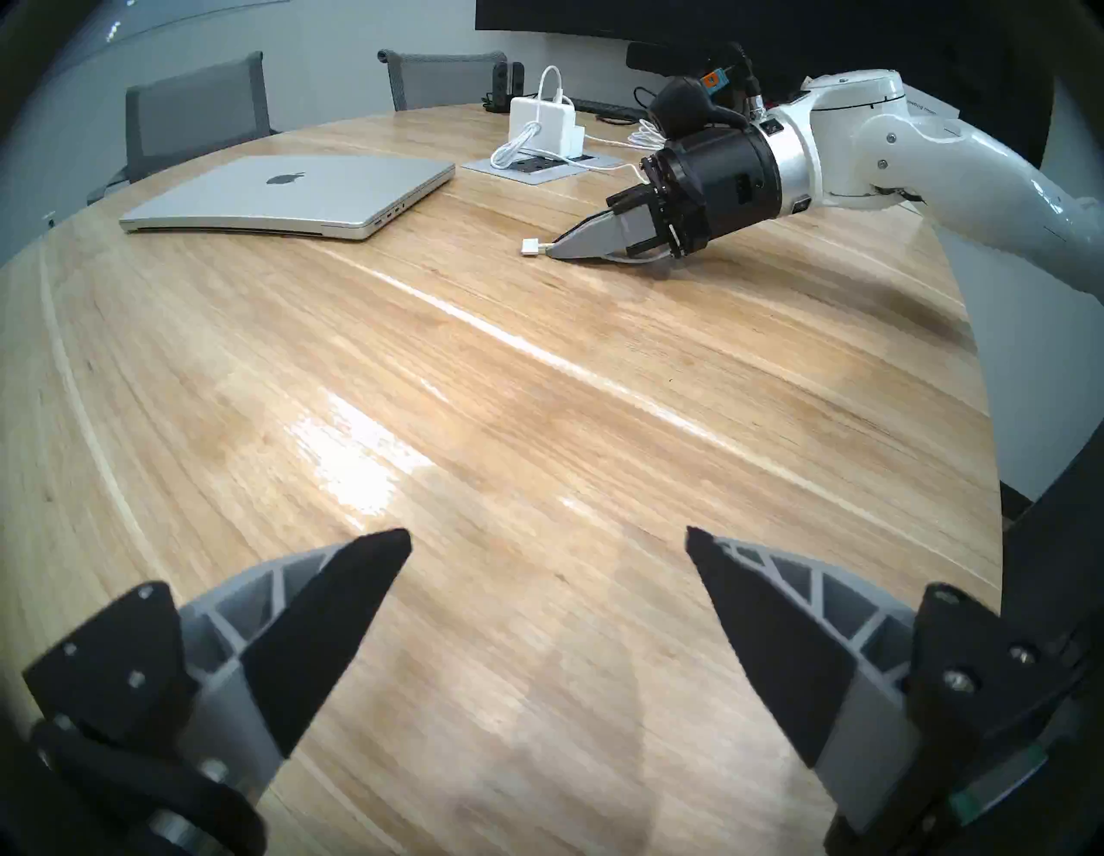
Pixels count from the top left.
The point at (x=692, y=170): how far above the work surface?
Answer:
8.0 centimetres
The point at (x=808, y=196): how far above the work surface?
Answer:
8.0 centimetres
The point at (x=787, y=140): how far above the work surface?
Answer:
11.2 centimetres
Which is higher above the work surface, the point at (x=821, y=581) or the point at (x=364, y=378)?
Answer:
the point at (x=821, y=581)
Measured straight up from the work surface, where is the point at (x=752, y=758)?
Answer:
0.0 centimetres
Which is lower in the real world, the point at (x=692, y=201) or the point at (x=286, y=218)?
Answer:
the point at (x=286, y=218)
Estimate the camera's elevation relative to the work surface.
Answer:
13.9 centimetres
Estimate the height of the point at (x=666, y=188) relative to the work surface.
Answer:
6.5 centimetres
